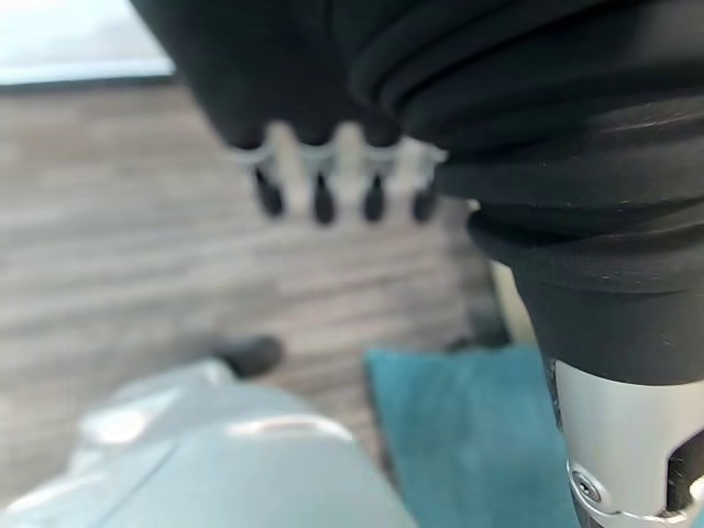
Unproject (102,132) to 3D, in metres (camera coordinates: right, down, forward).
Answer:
(-0.464, -0.274, 0.624)

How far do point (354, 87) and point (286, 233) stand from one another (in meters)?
0.56

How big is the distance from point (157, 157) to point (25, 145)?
217 mm

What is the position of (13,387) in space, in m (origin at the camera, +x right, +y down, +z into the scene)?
(-0.497, 0.150, 0.491)

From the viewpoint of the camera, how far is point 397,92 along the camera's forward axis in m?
0.07

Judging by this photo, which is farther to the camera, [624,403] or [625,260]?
[624,403]

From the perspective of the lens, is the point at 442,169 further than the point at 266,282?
No

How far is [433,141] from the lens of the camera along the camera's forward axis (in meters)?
0.07

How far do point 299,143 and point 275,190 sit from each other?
0.06m

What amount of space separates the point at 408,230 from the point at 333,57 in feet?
1.91

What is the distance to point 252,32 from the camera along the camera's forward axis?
8.3 centimetres

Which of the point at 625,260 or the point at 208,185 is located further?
the point at 208,185

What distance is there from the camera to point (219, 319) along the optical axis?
22.52 inches

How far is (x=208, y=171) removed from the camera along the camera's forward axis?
0.63 m

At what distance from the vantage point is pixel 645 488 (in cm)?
10.6

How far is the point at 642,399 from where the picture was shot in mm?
79

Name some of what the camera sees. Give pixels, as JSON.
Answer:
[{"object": "teal cushion", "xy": [462, 429]}]

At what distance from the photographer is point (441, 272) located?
2.109 feet
